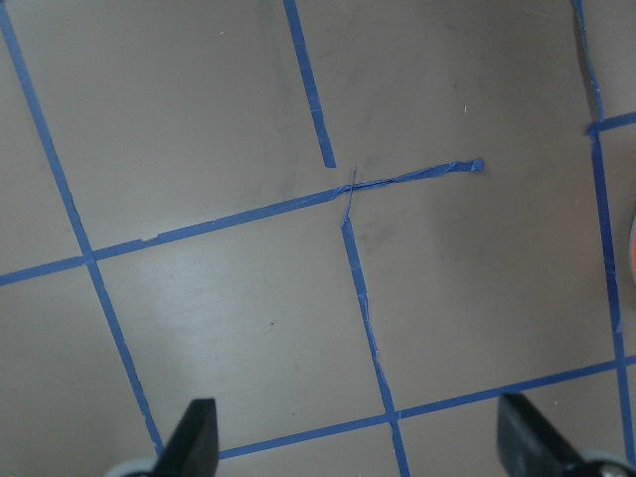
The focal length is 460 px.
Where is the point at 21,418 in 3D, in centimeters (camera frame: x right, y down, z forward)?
(-30.9, 18.6, 47.5)

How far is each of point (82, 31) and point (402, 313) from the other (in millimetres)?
384

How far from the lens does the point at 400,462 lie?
486 mm

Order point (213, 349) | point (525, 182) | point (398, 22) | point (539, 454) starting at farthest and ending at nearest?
point (213, 349), point (525, 182), point (398, 22), point (539, 454)

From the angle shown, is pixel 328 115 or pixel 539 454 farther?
pixel 328 115

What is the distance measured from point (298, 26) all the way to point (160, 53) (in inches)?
4.80

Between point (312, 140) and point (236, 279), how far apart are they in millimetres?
150

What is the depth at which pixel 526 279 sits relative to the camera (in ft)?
1.453

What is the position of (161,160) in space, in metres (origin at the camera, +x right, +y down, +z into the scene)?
(-0.143, -0.072, 0.419)

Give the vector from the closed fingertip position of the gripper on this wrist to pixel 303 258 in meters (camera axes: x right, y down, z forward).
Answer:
(-0.027, -0.040, 0.278)

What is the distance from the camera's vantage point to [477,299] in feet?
1.468

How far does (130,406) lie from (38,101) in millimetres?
306

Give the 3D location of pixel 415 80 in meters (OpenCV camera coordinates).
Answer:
(0.085, -0.140, 0.405)

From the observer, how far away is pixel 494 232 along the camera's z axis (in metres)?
0.433

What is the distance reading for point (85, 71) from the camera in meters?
0.403

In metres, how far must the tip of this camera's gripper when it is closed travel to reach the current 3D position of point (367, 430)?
0.349

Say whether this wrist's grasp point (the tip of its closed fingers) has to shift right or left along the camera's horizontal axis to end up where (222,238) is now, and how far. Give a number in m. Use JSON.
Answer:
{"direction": "left", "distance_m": 0.104}

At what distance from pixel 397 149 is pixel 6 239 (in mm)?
376

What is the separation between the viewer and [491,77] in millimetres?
404

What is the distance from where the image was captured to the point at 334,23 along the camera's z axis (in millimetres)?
395

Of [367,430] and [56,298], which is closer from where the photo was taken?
[56,298]

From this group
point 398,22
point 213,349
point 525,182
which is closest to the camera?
point 398,22

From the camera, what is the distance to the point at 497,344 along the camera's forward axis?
457 millimetres

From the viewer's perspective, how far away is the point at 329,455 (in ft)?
1.587

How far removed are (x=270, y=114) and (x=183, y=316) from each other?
0.211 m

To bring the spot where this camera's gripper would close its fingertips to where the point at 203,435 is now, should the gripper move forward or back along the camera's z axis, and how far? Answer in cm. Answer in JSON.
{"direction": "back", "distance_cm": 3.2}

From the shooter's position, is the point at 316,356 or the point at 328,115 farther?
the point at 316,356
